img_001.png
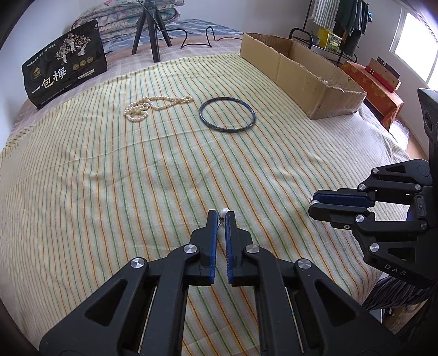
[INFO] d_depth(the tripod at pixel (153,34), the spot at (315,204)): 14.7 cm.
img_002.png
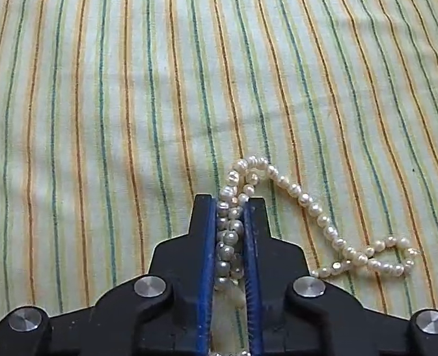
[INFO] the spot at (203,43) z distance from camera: 14.8 cm.
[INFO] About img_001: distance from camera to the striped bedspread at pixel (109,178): 14.0 cm.
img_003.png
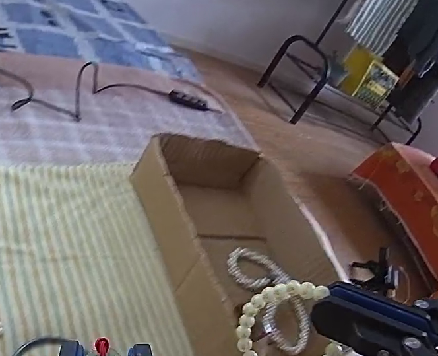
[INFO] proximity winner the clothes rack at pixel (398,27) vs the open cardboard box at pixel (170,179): The open cardboard box.
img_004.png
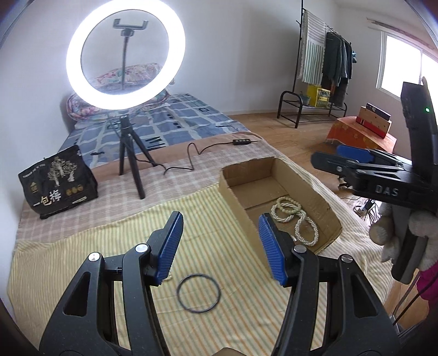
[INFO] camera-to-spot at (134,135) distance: 37.7 cm.
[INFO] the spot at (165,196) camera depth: 38.9 cm.
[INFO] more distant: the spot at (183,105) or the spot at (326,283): The spot at (183,105).
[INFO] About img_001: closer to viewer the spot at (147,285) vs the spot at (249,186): The spot at (147,285).
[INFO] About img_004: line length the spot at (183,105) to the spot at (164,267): 119.9 cm.
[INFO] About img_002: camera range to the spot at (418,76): 14.8 cm.
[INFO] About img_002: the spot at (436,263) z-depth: 12.5 cm.
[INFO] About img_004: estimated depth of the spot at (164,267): 6.9 cm.
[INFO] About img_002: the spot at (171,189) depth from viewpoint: 13.0 cm.
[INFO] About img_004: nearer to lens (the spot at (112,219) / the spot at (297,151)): The spot at (112,219).
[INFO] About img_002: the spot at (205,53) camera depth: 14.7 cm.
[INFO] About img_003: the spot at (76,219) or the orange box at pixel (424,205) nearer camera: The spot at (76,219).
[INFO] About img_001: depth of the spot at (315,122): 21.8 cm.
